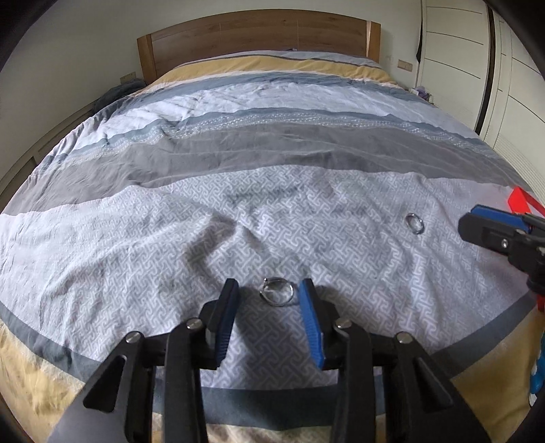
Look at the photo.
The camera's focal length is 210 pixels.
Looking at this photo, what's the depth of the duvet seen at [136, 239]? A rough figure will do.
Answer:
0.15 m
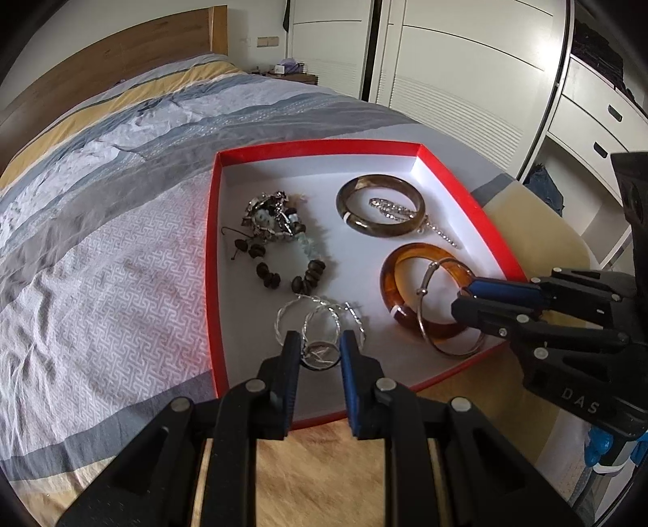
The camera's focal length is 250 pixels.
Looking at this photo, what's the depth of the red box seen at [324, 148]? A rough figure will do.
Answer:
0.21 m
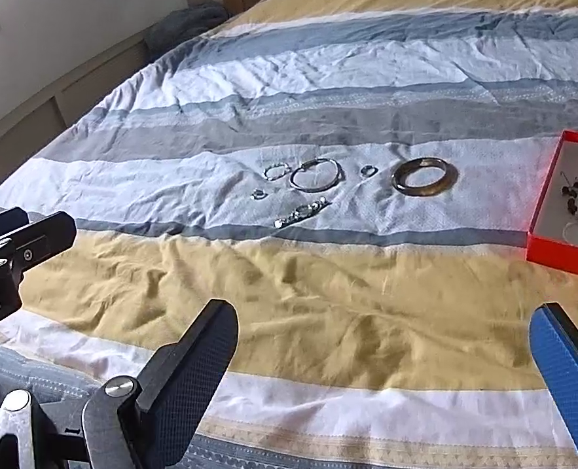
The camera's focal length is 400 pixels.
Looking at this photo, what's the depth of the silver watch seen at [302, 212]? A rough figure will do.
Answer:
0.50 m
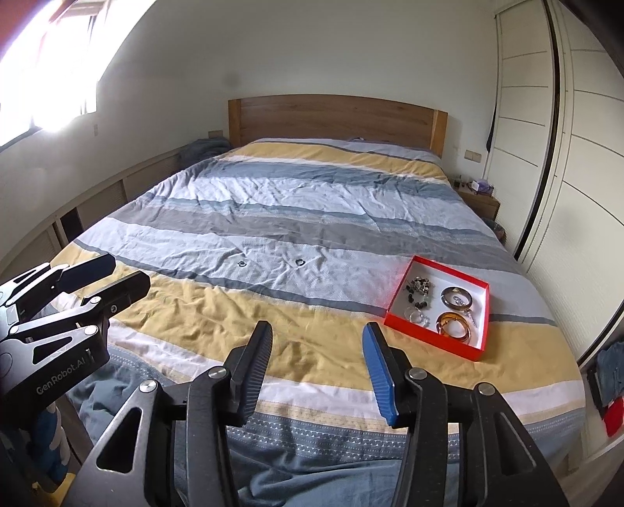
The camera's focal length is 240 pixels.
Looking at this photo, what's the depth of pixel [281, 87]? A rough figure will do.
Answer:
1.60 m
